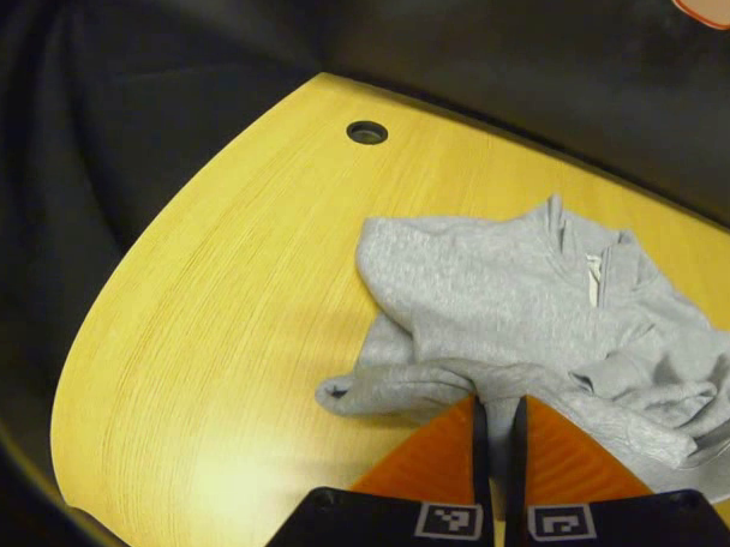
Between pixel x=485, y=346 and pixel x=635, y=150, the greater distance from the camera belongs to pixel x=635, y=150.
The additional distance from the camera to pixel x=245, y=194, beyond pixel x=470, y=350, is 11.1 centimeters.
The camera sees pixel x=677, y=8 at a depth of 20.7 centimeters.
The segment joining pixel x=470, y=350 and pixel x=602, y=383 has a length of 12.7 centimeters.
